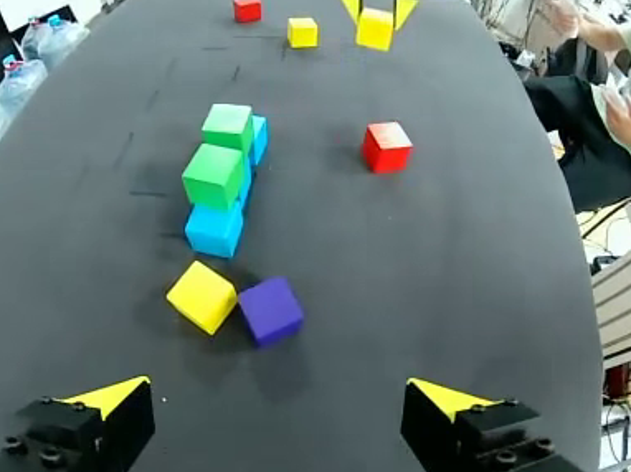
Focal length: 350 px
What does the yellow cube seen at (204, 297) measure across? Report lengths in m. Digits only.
0.04
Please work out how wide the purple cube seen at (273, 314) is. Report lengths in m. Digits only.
0.03
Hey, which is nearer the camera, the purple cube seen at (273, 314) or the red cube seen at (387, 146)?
purple cube
